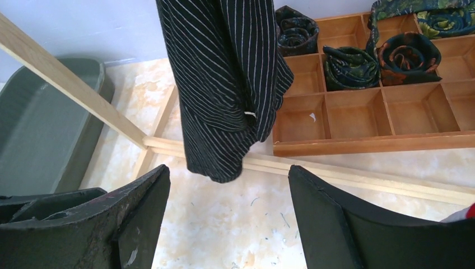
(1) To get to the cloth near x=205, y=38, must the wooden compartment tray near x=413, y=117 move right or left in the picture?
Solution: left
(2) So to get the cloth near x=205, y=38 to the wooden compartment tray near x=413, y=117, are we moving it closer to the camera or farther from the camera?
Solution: farther
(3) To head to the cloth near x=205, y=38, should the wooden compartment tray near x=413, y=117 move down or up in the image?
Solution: up
